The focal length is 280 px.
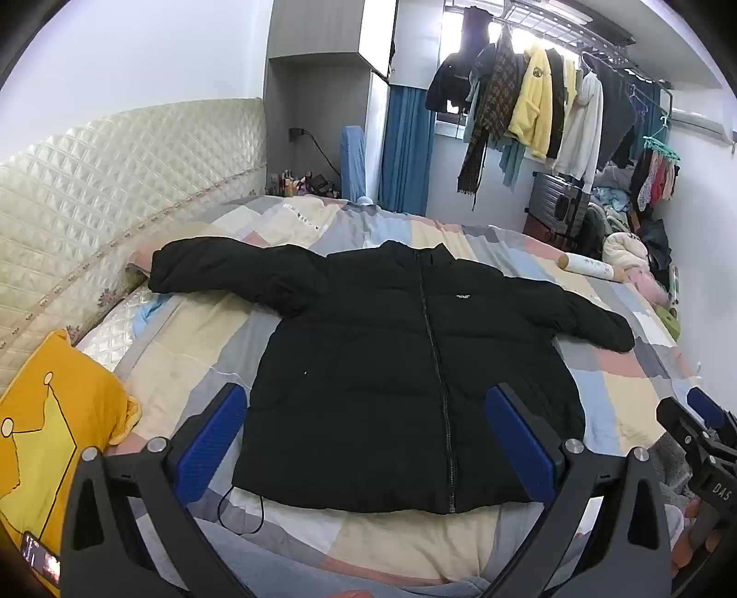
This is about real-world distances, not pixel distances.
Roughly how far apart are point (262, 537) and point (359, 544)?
0.121m

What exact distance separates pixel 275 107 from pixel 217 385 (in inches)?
53.67

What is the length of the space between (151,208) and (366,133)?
1.209 metres

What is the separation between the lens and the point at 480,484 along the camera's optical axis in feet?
0.888

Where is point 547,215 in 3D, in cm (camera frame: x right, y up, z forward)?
(143.5, 69.1, 181.9)

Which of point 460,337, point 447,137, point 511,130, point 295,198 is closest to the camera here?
point 460,337

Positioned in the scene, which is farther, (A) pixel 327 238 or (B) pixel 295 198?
(B) pixel 295 198

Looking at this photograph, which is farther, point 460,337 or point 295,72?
point 295,72

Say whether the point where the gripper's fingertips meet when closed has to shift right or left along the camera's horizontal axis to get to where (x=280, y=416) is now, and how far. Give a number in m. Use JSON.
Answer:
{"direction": "left", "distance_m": 0.110}

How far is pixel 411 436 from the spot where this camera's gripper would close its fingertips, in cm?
24.9

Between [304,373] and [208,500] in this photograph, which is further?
[304,373]

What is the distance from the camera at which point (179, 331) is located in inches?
19.33

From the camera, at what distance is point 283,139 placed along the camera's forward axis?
1337 millimetres

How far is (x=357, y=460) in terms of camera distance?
0.300 meters

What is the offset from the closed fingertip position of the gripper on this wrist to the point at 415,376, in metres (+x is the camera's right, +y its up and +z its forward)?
(0.077, -0.077, 0.288)

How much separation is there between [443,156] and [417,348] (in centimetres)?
216.9

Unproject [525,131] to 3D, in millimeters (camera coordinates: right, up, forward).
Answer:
(829, 887, 1094)

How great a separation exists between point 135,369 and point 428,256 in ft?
2.478

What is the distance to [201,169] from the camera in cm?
80.4

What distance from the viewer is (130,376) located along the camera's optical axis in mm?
389

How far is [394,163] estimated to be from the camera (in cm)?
211.1

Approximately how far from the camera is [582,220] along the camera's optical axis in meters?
1.609

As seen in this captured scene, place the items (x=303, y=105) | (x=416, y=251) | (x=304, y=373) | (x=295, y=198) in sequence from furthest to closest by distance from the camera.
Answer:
(x=303, y=105), (x=295, y=198), (x=416, y=251), (x=304, y=373)

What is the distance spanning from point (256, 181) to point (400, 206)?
57.02 inches

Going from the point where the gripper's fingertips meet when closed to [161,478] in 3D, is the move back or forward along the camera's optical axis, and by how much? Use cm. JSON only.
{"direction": "back", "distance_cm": 8.1}

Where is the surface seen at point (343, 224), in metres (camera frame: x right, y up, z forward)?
(-0.076, 0.279, 0.979)

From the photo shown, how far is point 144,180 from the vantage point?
57.6 centimetres
